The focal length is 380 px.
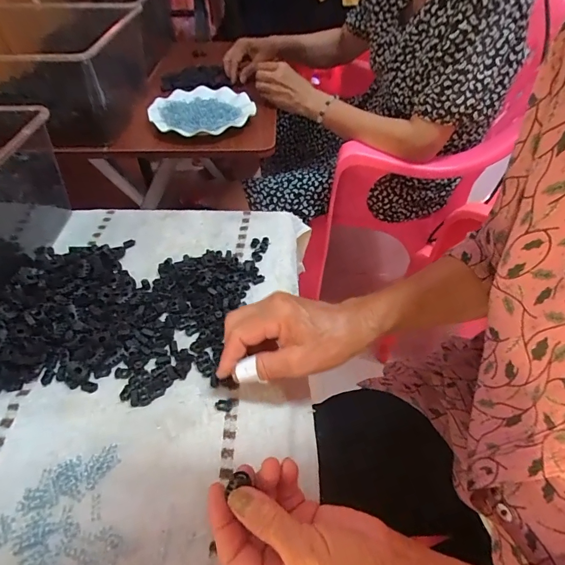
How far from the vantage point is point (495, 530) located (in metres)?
0.333

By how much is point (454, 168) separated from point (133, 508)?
695 mm

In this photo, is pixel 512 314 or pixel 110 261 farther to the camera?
pixel 110 261

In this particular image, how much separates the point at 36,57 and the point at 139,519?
582mm

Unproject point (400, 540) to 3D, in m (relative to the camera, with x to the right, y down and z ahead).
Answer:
(0.080, 0.175, 0.261)

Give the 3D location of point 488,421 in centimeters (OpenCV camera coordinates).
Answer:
(16.2, 10.9, 30.2)

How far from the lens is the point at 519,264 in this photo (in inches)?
10.52

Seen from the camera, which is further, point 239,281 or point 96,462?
point 239,281

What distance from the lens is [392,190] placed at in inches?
31.57

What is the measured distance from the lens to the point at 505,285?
0.282m

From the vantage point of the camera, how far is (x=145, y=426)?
351mm

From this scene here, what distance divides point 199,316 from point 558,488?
0.339m

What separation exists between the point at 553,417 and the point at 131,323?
1.251 ft

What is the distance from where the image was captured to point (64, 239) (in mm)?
528

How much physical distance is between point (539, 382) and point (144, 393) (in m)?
0.329

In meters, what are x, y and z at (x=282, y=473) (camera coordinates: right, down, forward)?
(0.000, 0.136, 0.275)

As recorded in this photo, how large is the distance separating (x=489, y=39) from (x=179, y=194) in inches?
42.68

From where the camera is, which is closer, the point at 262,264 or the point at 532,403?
the point at 532,403

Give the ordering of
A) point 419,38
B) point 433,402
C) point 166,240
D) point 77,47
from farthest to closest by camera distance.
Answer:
point 77,47
point 419,38
point 166,240
point 433,402

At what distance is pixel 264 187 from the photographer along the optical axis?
2.631 feet

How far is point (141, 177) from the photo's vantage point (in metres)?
0.789

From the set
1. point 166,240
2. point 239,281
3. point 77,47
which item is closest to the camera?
point 239,281

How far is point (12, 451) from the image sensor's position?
0.337 metres
